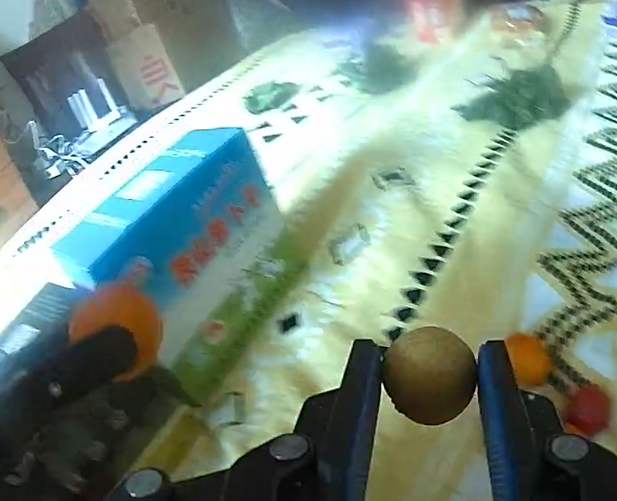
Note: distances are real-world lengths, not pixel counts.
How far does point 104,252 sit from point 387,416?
0.208m

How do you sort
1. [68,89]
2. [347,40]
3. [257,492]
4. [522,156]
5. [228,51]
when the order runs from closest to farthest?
[257,492] < [522,156] < [347,40] < [68,89] < [228,51]

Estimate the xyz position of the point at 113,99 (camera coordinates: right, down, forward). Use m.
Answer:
(-0.736, -0.530, 1.580)

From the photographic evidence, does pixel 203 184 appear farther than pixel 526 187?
No

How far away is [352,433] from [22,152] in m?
1.637

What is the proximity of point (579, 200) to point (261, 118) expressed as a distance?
55.6 cm

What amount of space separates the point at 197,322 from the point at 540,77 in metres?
0.440

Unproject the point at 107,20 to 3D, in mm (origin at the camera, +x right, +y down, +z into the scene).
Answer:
(-843, -873, 1610)

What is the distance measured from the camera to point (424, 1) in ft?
2.588

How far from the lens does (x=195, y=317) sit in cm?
34.9

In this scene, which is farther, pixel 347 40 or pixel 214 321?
pixel 347 40

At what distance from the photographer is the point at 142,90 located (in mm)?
1705

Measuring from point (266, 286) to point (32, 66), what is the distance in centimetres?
169.0

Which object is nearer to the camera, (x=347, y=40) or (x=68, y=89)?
(x=347, y=40)

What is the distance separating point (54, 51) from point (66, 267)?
171.9cm

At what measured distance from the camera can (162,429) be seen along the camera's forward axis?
31.6 cm

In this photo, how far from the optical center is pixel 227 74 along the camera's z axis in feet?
3.722

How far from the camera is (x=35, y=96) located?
1540mm

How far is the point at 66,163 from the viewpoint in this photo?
1410 millimetres

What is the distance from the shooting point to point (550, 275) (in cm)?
30.3

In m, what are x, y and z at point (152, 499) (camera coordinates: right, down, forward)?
(-0.029, 0.042, 0.071)

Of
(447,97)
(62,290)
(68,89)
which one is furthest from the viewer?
(68,89)

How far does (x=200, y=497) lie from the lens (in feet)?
0.251
